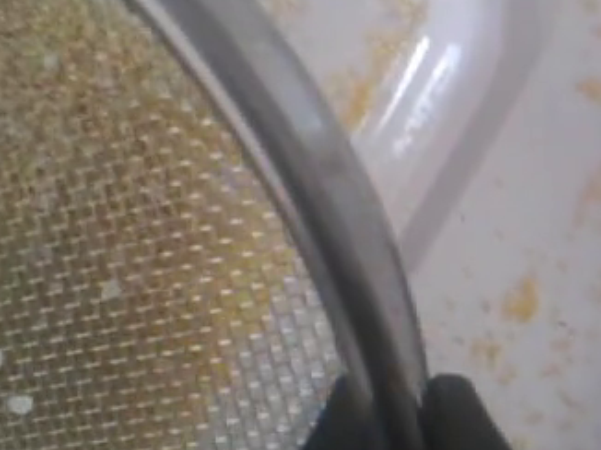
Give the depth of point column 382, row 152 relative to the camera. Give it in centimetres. Estimated at 17.4 centimetres.
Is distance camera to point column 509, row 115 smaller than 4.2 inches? Nope
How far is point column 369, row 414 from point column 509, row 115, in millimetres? About 85 millimetres.
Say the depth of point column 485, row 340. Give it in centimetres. Point column 485, row 340 sits about 18.0 centimetres away.
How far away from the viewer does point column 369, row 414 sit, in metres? 0.101 metres, roughly.
